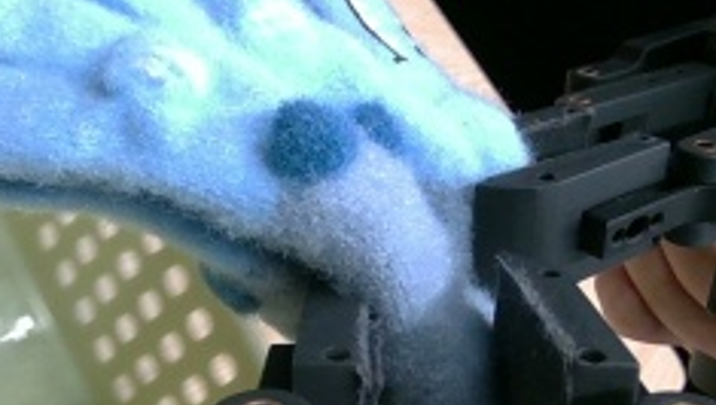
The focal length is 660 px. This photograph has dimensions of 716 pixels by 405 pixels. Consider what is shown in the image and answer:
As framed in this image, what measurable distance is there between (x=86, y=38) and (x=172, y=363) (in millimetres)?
137

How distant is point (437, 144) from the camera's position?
117mm

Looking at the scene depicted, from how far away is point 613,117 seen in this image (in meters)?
0.158

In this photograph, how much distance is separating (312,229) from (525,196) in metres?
0.040

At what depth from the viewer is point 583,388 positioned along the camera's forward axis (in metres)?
0.062

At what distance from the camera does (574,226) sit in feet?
0.380

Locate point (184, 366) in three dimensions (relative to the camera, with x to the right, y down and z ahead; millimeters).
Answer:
(-53, 50, 199)

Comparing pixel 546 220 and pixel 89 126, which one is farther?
pixel 546 220

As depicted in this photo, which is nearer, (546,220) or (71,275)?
(546,220)

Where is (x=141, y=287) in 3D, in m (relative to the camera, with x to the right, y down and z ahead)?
(-0.068, 0.027, 0.207)

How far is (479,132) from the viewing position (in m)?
0.126

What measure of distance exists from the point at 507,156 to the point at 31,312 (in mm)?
186

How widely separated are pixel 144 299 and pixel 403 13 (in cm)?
48.0

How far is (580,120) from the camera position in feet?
0.492

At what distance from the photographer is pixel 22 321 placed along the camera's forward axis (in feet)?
0.754

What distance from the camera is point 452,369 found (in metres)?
0.086

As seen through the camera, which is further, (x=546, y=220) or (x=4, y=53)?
(x=546, y=220)
